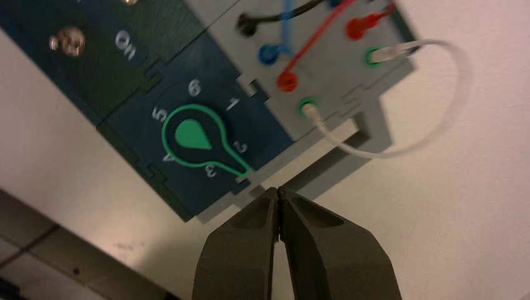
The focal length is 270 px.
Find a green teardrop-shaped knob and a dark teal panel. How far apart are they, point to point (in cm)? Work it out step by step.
Green teardrop-shaped knob: at (192, 134), depth ≈ 17.3 cm
Dark teal panel: at (247, 119), depth ≈ 19.2 cm
Difference in the image plane ≈ 3.6 cm
Depth difference = 19.2 - 17.3 = 1.9 cm
Total distance = √(difference in the image plane² + depth difference²) = √(3.6² + 1.9²) = 4.1 cm
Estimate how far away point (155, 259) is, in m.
0.323
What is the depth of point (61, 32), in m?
0.176
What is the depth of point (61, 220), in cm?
31.0
